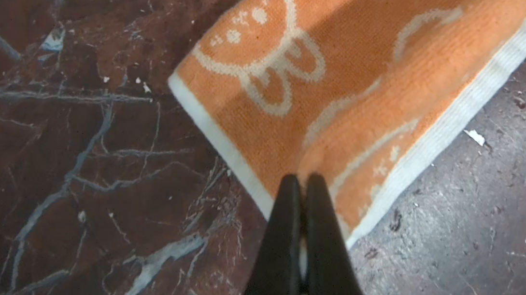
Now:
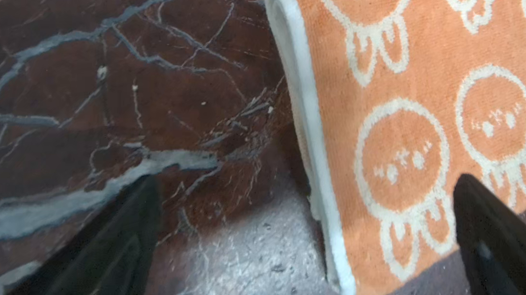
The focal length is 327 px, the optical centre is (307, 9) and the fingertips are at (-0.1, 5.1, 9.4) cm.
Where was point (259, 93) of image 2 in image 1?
[213, 164]
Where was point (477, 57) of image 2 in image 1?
[400, 16]
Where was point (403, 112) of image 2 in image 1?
[341, 112]
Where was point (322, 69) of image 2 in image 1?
[230, 124]
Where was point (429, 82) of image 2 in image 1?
[356, 68]
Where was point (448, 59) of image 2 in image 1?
[368, 35]
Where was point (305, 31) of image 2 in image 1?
[198, 102]
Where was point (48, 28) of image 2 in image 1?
[29, 205]
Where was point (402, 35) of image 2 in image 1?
[307, 43]
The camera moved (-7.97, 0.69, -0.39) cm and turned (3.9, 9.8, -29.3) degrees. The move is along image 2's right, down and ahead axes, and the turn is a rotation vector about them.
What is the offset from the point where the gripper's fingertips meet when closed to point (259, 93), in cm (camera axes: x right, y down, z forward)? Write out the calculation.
Same point in image 1: (213, 164)
Lens distortion: small
Corrected for the turn = (213, 164) rotated by (-3.9, -9.8, 29.3) degrees = (67, 117)
Parallax in x = 67 - 259 = -192 px
Pixels from centre = 67 - 307 = -240 px
Depth = (focal length * move right - pixels from centre * move ahead) / parallax = (327 * (-7.97) - (-240) * (-0.39)) / (-192) = (-2606.19 - 93.6) / (-192) = -2699.79 / (-192) = 14.1 cm
Right of the camera: about -2.1 cm
Down from the camera: about 3.4 cm
Offset = (right, down, depth) - fingertips = (-2.1, 3.4, 14.1) - (-0.1, 5.1, 9.4) = (-2.0, -1.7, 4.7) cm
Between the fingers? no
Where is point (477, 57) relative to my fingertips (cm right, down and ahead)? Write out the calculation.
Same point in image 1: (400, 16)
Lens distortion: small
Corrected for the turn = (400, 16) rotated by (-3.9, -9.8, 29.3) degrees = (324, 67)
Parallax in x = 324 - 477 = -153 px
Pixels from centre = 324 - 307 = 17 px
Depth = (focal length * move right - pixels from centre * move ahead) / parallax = (327 * (-7.97) - 17 * (-0.39)) / (-153) = (-2606.19 - (-6.63)) / (-153) = -2599.56 / (-153) = 17.0 cm
Right of the camera = (x - centre x) * depth / focal length = (477 - 307) * 17.0 / 327 = 8.8 cm
Down from the camera = (y - centre y) * depth / focal length = (57 - 9) * 17.0 / 327 = 2.5 cm
Offset = (right, down, depth) - fingertips = (8.8, 2.5, 17.0) - (-0.1, 5.1, 9.4) = (8.9, -2.6, 7.6) cm
Between the fingers? no
